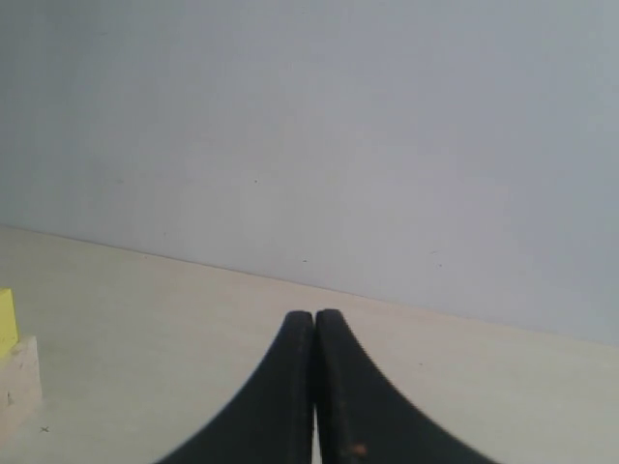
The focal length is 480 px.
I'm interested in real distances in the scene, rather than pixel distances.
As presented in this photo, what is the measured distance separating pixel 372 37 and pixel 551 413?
0.513 meters

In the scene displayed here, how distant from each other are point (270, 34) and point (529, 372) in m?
0.570

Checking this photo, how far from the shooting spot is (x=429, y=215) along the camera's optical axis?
69.7 cm

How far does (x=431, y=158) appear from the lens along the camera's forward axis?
0.668 metres

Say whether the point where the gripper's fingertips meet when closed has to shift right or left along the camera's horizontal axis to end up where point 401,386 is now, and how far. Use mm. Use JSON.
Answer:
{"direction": "right", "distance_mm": 112}

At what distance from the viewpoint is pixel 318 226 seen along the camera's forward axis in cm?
73.9

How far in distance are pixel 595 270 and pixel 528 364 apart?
165mm

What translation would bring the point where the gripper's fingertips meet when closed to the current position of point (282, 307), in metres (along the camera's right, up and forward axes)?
(-0.039, -0.108, 0.594)

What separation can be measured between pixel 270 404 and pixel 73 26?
30.69 inches

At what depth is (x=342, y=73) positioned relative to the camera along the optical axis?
65.4 centimetres

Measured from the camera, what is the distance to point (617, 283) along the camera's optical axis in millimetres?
675

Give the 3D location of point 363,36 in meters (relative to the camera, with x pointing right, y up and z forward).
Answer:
(0.073, 0.234, 0.632)

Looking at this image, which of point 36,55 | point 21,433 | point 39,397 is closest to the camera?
point 21,433

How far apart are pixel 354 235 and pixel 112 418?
1.323ft

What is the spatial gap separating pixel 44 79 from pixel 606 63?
792 mm

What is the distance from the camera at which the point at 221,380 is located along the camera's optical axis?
0.556 metres

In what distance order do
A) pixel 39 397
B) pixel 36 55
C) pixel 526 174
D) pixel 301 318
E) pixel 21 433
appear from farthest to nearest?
pixel 36 55 > pixel 526 174 > pixel 39 397 > pixel 21 433 > pixel 301 318

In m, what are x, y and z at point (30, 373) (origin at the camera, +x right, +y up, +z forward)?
(-0.278, -0.161, 0.481)

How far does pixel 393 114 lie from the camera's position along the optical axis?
659mm

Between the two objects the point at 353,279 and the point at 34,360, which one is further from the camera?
the point at 353,279

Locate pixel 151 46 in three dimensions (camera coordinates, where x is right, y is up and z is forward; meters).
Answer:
(-0.227, 0.241, 0.695)

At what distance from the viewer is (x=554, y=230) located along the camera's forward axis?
2.192ft

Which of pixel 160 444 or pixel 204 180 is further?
pixel 204 180

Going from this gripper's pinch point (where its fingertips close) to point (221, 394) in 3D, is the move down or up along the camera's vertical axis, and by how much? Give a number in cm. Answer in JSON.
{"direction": "down", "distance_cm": 16.9}

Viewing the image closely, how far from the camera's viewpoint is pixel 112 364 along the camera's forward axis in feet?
1.831

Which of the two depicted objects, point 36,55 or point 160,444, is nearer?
point 160,444

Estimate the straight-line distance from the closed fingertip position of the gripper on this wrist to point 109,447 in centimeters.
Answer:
42.7
